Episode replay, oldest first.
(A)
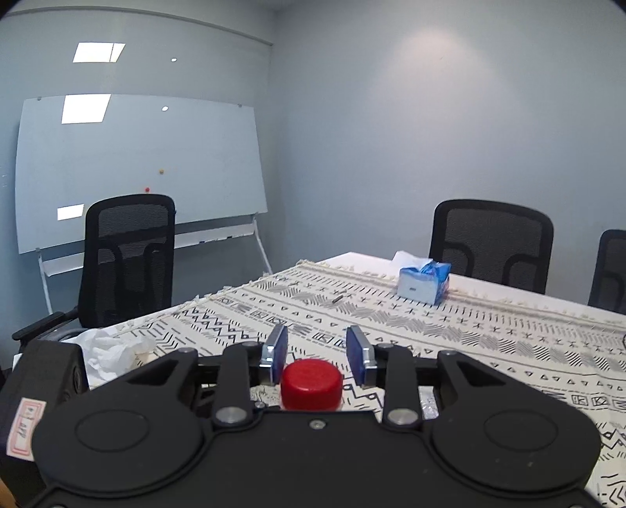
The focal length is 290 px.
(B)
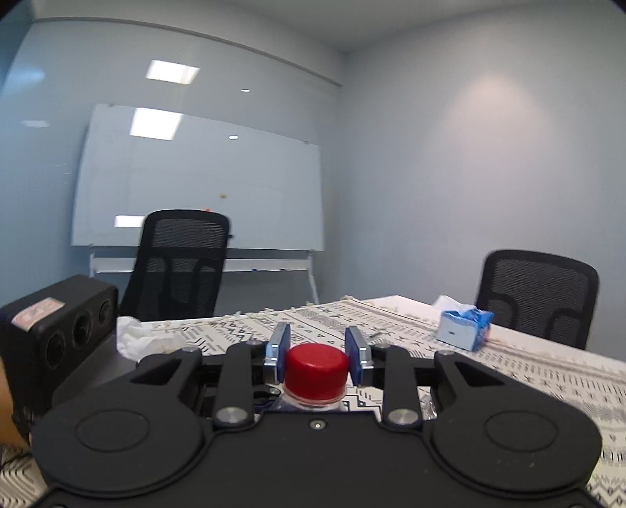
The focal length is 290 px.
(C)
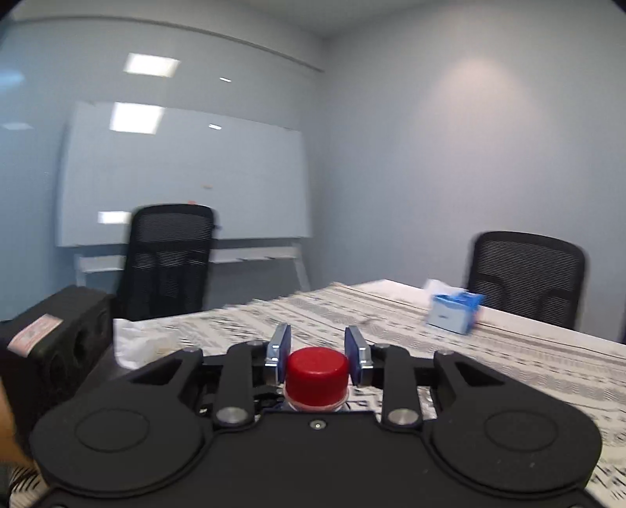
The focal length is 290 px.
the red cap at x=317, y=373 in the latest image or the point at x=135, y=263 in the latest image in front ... the red cap at x=317, y=373 in the latest image
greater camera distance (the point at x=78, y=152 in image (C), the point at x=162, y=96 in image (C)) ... the point at x=162, y=96 in image (C)
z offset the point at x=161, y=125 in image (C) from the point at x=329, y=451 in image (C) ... 1.5 meters
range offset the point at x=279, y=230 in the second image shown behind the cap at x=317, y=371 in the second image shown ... 2.0 meters
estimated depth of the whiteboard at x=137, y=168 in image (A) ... 1.4 meters
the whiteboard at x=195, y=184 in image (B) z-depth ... 1.7 meters
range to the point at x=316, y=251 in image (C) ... 2.4 meters
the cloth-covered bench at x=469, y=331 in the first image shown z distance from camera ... 0.5 meters
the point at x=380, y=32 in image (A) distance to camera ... 1.5 meters
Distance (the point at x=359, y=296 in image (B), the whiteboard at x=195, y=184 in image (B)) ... 1.4 meters
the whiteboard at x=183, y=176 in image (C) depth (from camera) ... 1.6 meters
